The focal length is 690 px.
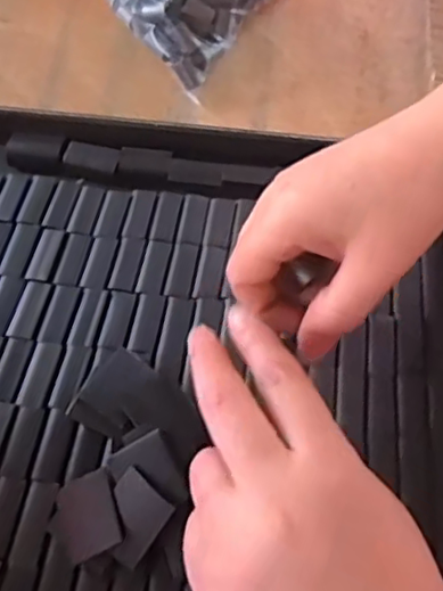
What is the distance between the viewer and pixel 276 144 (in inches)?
15.84

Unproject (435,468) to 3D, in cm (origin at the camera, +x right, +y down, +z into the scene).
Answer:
(10.1, 7.9, 33.3)

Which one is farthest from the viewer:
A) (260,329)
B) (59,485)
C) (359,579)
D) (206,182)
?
(206,182)

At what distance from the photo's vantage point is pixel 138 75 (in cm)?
45.3

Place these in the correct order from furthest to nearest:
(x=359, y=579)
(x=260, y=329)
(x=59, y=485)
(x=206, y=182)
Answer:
(x=206, y=182) > (x=59, y=485) > (x=260, y=329) > (x=359, y=579)

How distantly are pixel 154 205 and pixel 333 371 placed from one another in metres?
0.14

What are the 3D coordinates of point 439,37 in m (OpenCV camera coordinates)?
(0.163, -0.194, 0.486)

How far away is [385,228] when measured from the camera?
10.58 inches

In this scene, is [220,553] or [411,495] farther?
[411,495]

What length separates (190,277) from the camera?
0.37 metres

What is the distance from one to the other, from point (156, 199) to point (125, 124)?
5.4 cm

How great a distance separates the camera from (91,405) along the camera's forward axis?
33.0 centimetres

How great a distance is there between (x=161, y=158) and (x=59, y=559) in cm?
21.3

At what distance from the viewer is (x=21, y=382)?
347mm

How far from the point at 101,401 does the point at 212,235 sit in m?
0.11

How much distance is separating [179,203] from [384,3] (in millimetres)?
234

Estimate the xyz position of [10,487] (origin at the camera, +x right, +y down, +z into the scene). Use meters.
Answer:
(-0.092, 0.082, 0.328)

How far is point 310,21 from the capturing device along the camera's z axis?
47.4 cm

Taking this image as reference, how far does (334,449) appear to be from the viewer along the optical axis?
9.77 inches

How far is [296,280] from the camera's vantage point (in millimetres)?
312

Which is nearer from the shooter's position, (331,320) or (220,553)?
(220,553)

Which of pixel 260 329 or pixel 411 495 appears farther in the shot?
pixel 411 495
